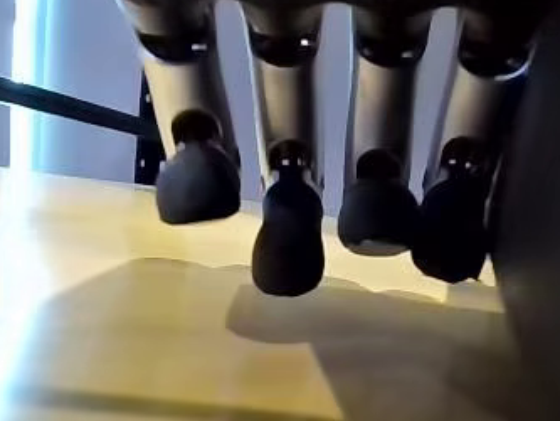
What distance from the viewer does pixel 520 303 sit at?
2.70 inches

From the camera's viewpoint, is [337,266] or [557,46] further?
[337,266]

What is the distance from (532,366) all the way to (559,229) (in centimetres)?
1.8

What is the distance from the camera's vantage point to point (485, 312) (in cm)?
10.6

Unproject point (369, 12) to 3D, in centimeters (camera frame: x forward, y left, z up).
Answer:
(7.7, -1.2, 2.6)

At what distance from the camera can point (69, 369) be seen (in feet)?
0.22

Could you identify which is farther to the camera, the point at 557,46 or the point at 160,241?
the point at 160,241

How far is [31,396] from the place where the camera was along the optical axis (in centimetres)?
6.1

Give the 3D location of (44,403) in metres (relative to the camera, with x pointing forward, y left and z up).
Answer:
(0.059, 0.027, -0.022)

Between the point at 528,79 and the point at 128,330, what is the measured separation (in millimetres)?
68

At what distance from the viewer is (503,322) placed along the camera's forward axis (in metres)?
0.10

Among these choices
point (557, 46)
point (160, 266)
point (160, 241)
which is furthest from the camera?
point (160, 241)

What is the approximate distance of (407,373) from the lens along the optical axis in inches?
2.97

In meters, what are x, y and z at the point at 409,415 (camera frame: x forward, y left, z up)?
(0.062, -0.017, -0.026)

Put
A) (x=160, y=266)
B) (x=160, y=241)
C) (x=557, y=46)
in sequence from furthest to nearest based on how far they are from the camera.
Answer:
(x=160, y=241) > (x=160, y=266) > (x=557, y=46)

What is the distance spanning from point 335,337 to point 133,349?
0.114 feet

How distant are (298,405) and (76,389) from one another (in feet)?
0.09

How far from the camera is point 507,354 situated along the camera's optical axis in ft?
0.27

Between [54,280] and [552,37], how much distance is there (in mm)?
94

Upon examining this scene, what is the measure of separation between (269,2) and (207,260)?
0.304 ft

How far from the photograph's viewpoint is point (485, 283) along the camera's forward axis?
12.9cm

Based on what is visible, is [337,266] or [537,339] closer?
[537,339]

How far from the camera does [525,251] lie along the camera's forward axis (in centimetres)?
6.9
